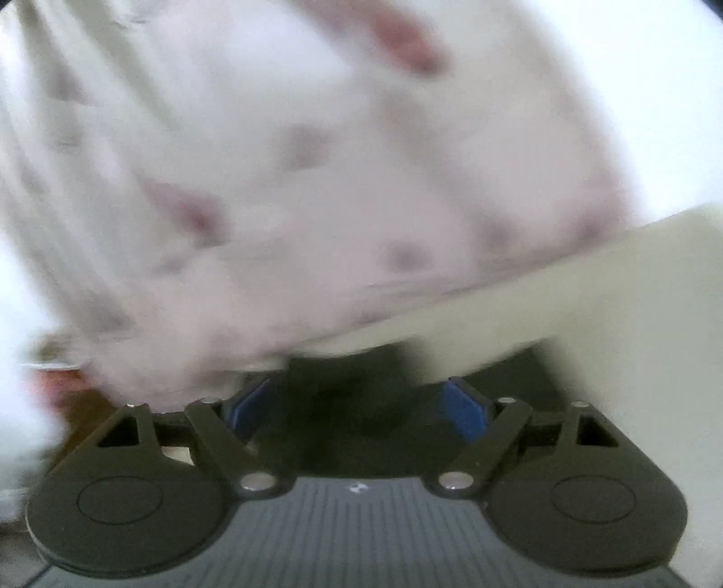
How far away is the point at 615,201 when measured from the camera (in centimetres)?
34.7

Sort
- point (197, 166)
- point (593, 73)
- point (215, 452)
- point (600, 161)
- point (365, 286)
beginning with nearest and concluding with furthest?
point (215, 452)
point (593, 73)
point (600, 161)
point (197, 166)
point (365, 286)

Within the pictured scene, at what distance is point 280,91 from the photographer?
1.269ft

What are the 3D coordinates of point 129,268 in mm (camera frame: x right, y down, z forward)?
(-527, -75, 674)

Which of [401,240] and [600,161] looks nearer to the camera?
[600,161]

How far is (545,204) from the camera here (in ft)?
1.239

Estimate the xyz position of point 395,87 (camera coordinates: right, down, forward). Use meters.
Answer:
(0.048, -0.230, 0.309)

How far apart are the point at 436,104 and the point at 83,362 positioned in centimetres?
129.8

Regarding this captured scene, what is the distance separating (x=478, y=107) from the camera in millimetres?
320

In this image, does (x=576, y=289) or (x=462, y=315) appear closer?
(x=576, y=289)

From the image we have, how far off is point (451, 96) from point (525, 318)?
288 mm

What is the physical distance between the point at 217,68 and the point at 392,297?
461 millimetres

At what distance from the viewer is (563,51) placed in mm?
256

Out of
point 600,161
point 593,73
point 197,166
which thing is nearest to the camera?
point 593,73

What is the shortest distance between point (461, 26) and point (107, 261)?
82.5cm

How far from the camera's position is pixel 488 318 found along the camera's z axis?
438mm

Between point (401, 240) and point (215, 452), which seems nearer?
point (215, 452)

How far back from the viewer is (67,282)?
70.7 centimetres

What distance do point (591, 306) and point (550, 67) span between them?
297 millimetres

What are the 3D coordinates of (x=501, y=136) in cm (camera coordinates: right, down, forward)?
(17.9, -19.4, 33.7)

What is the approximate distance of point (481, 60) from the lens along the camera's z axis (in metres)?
0.291

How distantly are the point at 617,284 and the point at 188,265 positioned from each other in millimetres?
763

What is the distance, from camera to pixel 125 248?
65.4 cm
